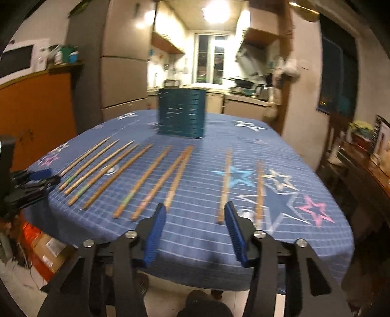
Depth reading at the spot at pixel (318, 211)? Measure in mm.

177 mm

Find the distance between the holder at (182, 112) and the spot at pixel (167, 288). Measure in mm.

836 mm

What depth does the camera see the holder at (182, 112) at? Measure in mm.

390 mm

